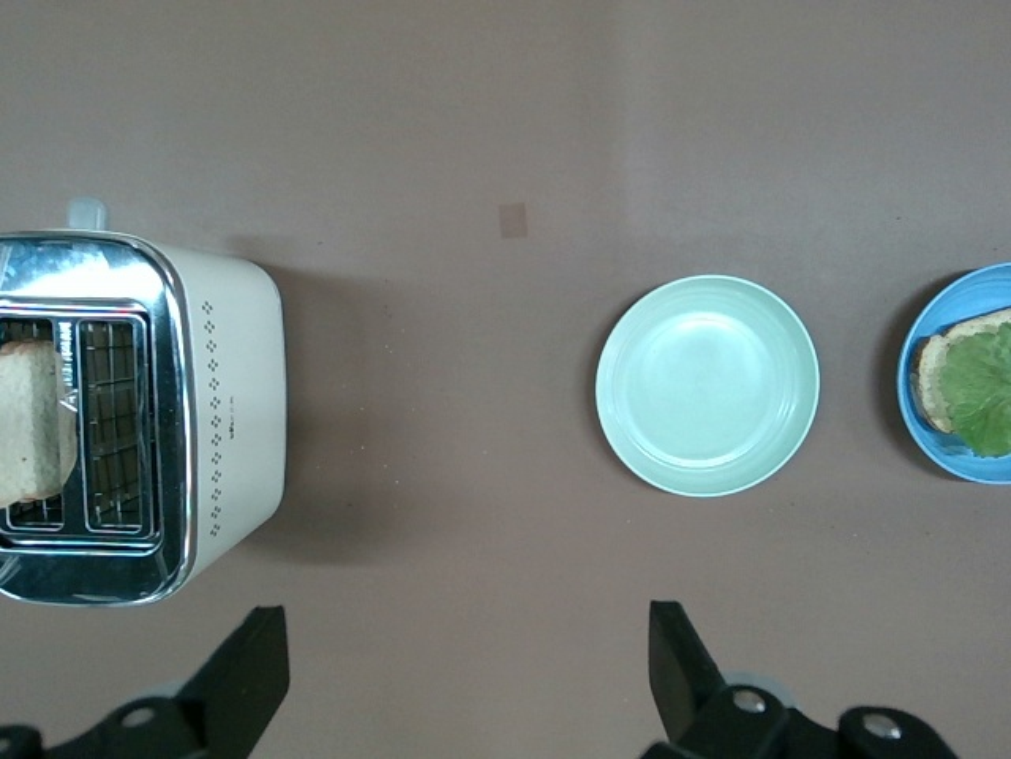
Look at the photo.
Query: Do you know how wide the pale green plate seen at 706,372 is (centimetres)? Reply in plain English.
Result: The physical width of the pale green plate seen at 706,372 comes out to 19.9 cm.
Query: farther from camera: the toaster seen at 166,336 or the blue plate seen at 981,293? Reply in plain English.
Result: Of the two, the toaster seen at 166,336 and the blue plate seen at 981,293, the farther is the blue plate.
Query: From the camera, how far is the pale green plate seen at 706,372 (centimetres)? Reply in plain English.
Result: The distance from the camera to the pale green plate seen at 706,372 is 55.8 cm.
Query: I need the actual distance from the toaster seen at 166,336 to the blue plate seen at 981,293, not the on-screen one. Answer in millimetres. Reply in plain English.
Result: The 3D distance between the toaster seen at 166,336 and the blue plate seen at 981,293 comes to 662 mm.
